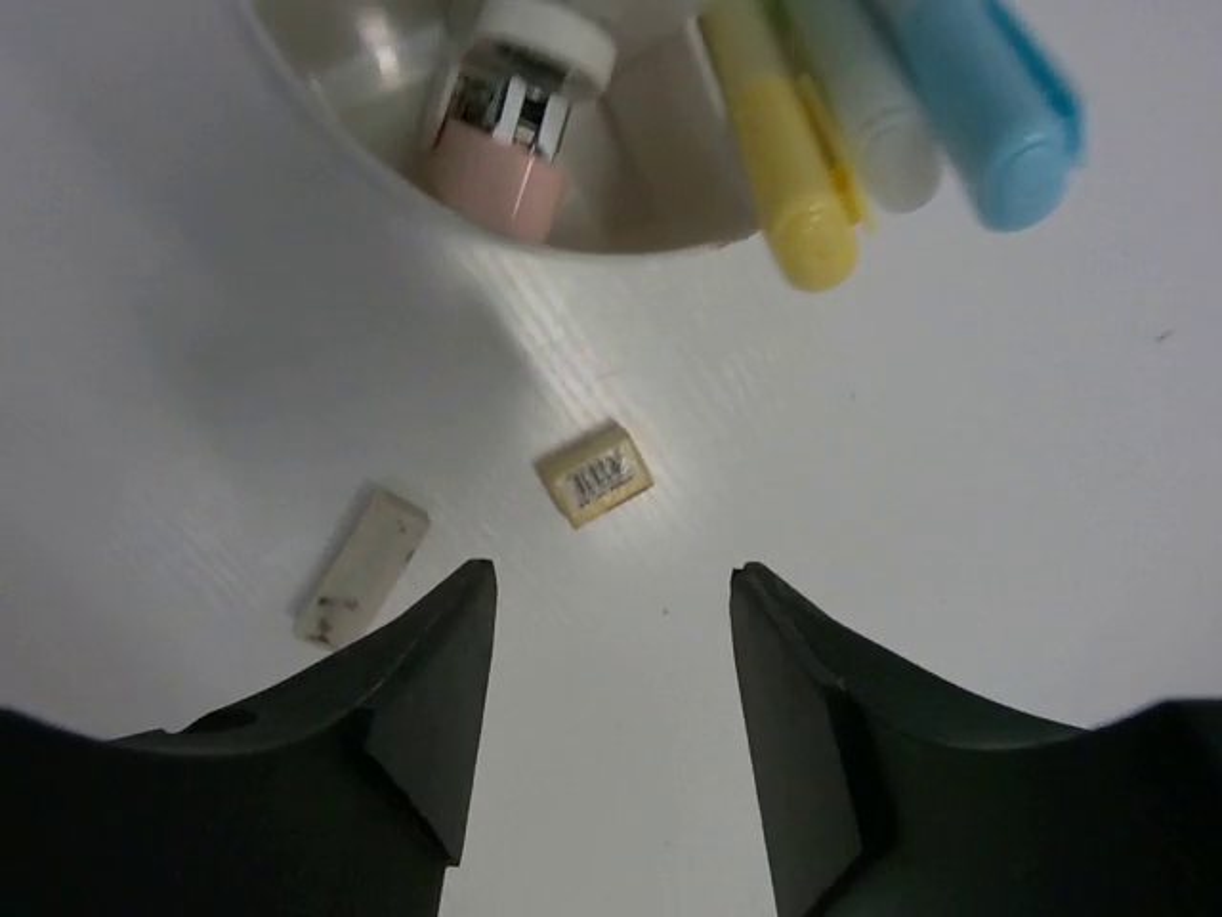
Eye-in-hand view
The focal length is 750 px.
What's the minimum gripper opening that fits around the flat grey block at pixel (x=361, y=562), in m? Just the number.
0.020
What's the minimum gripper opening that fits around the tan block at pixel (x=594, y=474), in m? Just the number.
0.034
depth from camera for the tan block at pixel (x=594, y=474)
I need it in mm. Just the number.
253
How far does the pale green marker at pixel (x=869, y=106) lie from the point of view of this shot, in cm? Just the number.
13.3
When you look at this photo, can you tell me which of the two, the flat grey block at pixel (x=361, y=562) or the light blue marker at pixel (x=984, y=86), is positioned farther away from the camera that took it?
flat grey block
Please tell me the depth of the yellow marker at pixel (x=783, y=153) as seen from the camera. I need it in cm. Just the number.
13.5
